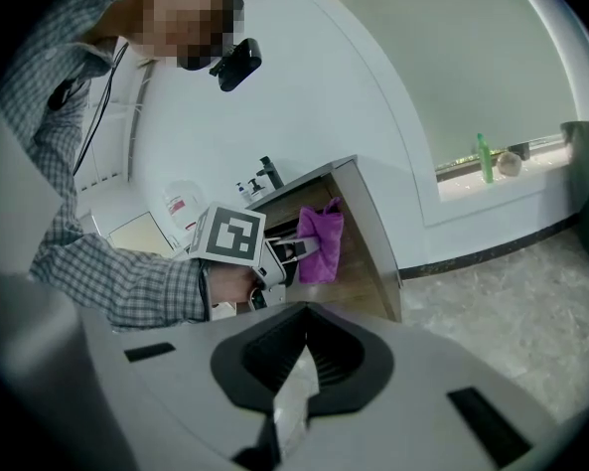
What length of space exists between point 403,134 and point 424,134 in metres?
0.090

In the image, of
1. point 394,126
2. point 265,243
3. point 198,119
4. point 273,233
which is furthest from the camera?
point 198,119

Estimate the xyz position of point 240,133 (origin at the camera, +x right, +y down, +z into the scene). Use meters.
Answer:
(-0.322, -0.590, 0.746)

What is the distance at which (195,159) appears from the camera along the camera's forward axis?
101.6cm

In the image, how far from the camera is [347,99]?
0.464m

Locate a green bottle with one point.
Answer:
(482, 158)

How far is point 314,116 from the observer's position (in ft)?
1.830

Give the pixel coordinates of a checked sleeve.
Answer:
[114,272]

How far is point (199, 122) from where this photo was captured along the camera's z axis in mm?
822

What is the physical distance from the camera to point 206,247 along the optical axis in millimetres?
142

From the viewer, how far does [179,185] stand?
44.78 inches

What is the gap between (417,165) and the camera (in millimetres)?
474

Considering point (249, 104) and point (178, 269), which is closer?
point (178, 269)

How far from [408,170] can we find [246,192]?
904mm

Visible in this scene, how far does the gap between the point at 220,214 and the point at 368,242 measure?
0.260 m

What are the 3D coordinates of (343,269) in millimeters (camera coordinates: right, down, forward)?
(104, 74, 307)

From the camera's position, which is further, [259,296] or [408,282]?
[408,282]

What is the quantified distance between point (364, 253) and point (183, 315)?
29.4 cm

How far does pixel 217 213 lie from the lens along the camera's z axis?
0.154 metres
